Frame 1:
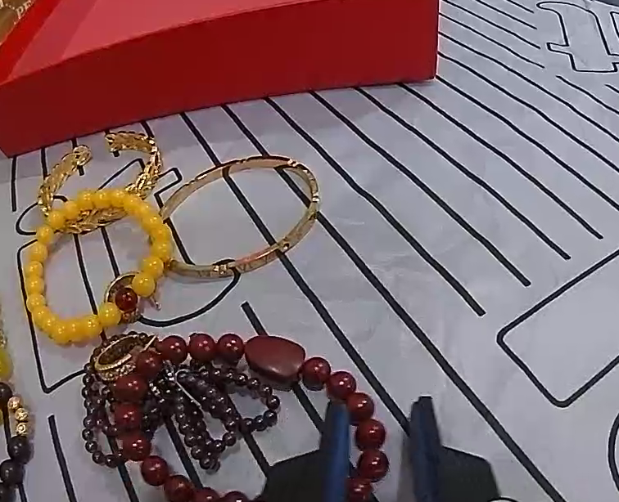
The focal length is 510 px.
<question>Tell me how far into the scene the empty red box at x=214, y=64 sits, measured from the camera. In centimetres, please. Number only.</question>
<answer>21.3</answer>
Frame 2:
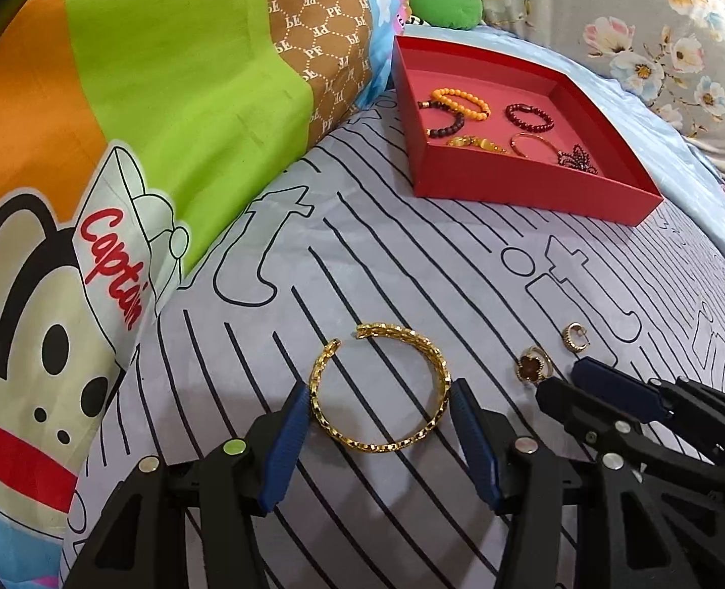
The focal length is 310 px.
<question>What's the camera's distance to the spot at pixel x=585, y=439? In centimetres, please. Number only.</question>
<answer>8.7</answer>
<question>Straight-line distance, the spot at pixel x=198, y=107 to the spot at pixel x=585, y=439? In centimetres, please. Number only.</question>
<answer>26.6</answer>
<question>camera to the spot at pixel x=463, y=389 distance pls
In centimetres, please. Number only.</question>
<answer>10.6</answer>
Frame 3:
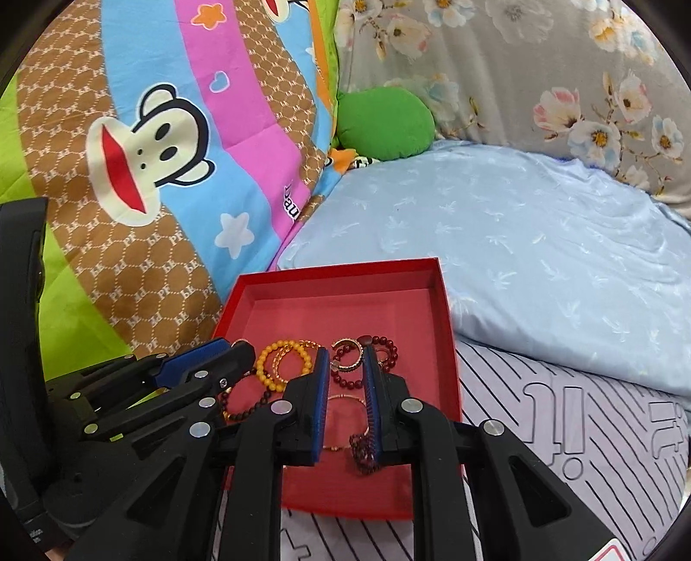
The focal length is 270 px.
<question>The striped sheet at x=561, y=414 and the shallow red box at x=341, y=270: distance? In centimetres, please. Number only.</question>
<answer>28.9</answer>
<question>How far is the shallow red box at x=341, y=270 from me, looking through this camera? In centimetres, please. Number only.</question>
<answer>29.7</answer>
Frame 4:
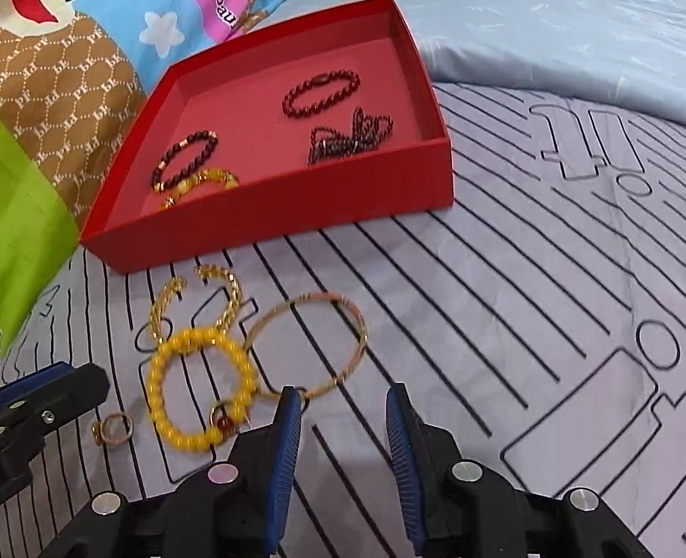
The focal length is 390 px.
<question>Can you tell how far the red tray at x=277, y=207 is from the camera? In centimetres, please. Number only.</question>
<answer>20.8</answer>
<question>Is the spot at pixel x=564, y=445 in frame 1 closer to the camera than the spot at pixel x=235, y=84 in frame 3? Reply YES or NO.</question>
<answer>YES</answer>
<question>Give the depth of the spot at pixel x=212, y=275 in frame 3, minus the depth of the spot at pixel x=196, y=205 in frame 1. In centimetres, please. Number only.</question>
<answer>11.3</answer>
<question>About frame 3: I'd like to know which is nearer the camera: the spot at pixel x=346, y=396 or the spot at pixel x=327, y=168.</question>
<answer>spot at pixel x=346, y=396</answer>
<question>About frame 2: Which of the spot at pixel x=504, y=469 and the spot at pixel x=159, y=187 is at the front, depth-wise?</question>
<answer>spot at pixel x=504, y=469</answer>
